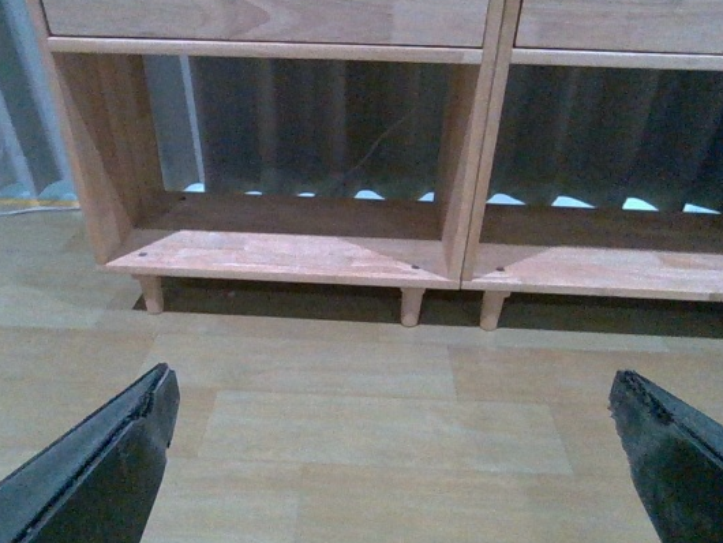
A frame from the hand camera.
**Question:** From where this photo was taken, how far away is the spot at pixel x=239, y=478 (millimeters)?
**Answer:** ~694 mm

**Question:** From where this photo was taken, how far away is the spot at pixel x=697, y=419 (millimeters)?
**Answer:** ~86 mm

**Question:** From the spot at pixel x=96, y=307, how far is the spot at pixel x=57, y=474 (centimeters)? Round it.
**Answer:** ~102 cm

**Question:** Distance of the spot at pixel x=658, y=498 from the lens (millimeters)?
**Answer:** ~89 mm

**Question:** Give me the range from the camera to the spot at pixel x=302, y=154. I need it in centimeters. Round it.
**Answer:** ~111 cm

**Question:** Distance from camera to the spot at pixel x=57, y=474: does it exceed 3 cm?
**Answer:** yes

